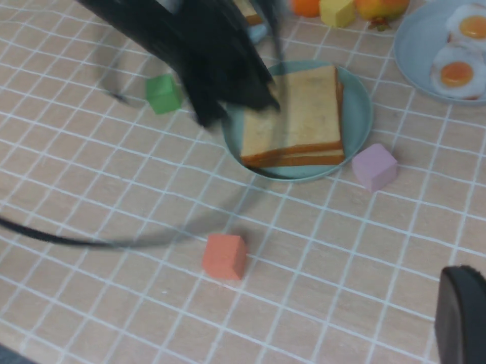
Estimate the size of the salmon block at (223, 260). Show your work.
Physical size ≈ 4.6 cm
Edges: (222, 279), (226, 235)
Apparent size = √((226 - 222)² + (279 - 235)²) = 44 px
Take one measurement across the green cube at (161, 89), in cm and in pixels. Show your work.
Physical size ≈ 4.7 cm
Edges: (157, 76), (168, 112)
Apparent size = √((168 - 157)² + (112 - 76)²) = 38 px
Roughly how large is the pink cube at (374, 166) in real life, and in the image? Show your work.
Physical size ≈ 4.7 cm
Edges: (363, 150), (386, 184)
Apparent size = √((386 - 363)² + (184 - 150)²) = 41 px
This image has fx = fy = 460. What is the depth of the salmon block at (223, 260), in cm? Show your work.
Depth = focal length · physical size / apparent size = 460 · 4.6 / 44 = 48.1 cm
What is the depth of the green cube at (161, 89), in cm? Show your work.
Depth = focal length · physical size / apparent size = 460 · 4.7 / 38 = 56.9 cm
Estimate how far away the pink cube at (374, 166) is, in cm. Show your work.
Depth = focal length · physical size / apparent size = 460 · 4.7 / 41 = 52.7 cm
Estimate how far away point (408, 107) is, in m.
0.566
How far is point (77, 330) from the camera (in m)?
0.484
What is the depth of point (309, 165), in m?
0.541
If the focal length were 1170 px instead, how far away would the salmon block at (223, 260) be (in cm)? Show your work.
Depth = focal length · physical size / apparent size = 1170 · 4.6 / 44 = 122.3 cm
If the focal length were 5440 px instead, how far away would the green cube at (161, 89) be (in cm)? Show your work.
Depth = focal length · physical size / apparent size = 5440 · 4.7 / 38 = 672.8 cm
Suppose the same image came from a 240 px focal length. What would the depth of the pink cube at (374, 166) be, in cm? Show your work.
Depth = focal length · physical size / apparent size = 240 · 4.7 / 41 = 27.5 cm
